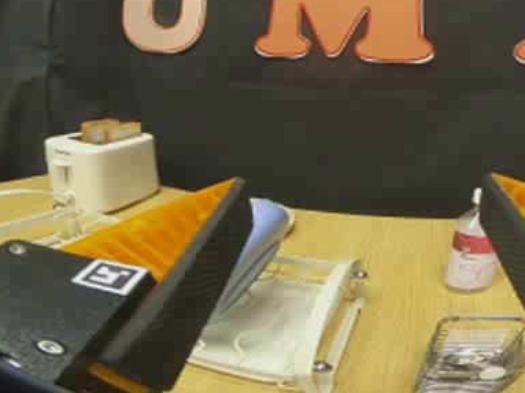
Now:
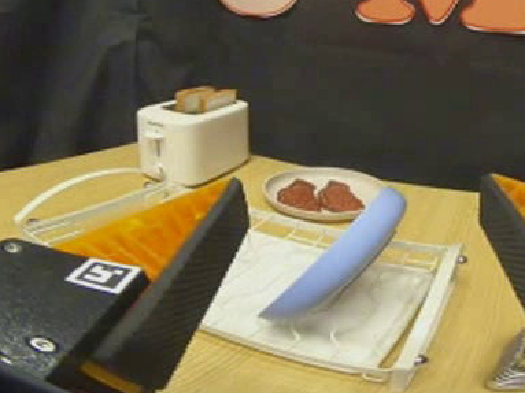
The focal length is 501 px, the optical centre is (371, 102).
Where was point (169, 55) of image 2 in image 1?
[78, 91]
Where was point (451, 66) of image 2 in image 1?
[348, 95]
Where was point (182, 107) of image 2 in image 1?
[88, 138]
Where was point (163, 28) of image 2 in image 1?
[72, 64]
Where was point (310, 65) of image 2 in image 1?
[209, 99]
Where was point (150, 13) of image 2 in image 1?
[58, 49]
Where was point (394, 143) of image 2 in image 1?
[292, 173]
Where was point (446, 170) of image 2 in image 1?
[344, 198]
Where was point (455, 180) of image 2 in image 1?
[354, 207]
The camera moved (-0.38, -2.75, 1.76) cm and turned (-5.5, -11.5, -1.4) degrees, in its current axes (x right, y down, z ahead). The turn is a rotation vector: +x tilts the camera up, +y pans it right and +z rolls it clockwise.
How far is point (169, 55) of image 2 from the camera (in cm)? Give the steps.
In image 1: (78, 91)
Lens distortion: too large to triangulate
Depth by eye ~ 99.3 cm
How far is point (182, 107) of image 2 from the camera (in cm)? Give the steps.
In image 1: (88, 138)
Lens distortion: too large to triangulate
Depth by eye ~ 71.4 cm
